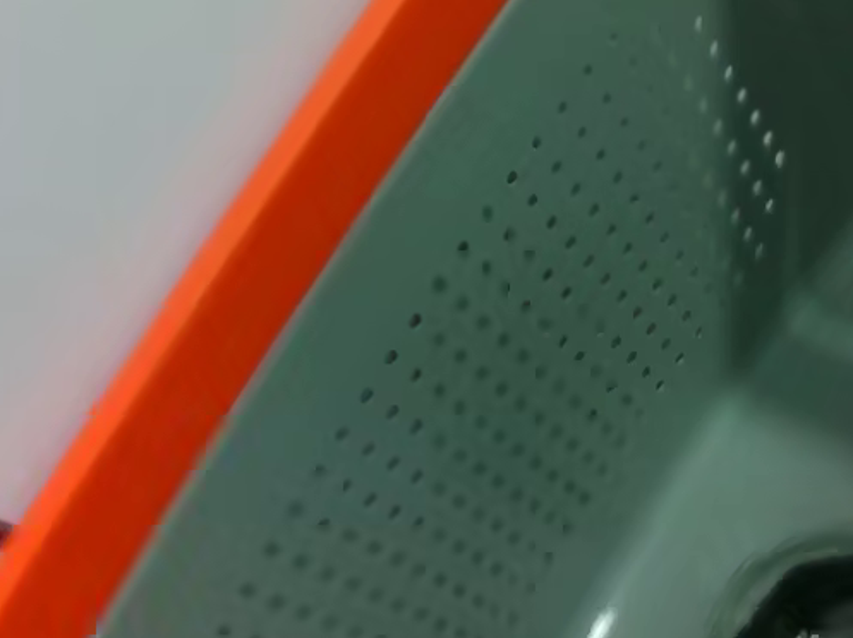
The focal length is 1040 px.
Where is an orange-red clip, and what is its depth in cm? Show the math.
Location: (273, 263)
Endpoints: (207, 242), (297, 301)
Apparent size = √((297 - 207)² + (301 - 242)²) = 108 px
True size ≈ 2.2 cm
Depth = focal length × true size / apparent size = 1040 × 2.2 / 108 = 21.2 cm
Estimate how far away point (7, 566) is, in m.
0.203
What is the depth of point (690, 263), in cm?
29.8
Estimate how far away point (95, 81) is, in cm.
18.6
